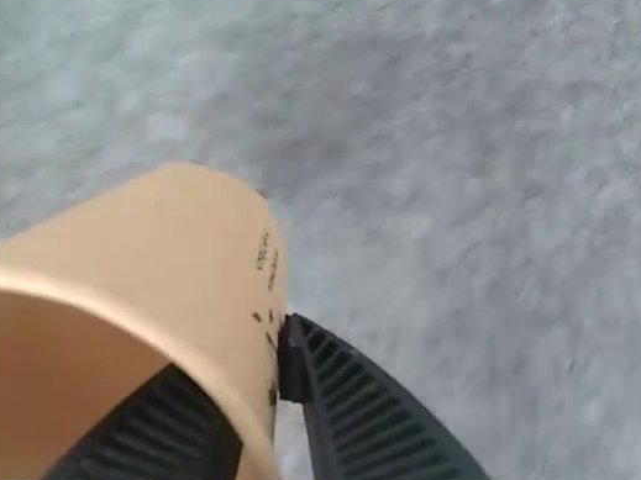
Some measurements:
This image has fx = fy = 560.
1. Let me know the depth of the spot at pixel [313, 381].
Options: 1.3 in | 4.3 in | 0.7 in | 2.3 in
4.3 in
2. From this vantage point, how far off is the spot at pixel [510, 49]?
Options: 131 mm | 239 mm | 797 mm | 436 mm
239 mm
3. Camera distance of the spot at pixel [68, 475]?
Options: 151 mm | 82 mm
82 mm
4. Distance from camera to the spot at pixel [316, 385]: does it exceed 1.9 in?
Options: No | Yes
Yes
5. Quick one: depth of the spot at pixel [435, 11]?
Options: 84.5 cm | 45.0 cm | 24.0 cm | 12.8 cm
24.0 cm
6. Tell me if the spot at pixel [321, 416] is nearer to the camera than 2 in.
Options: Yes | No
No
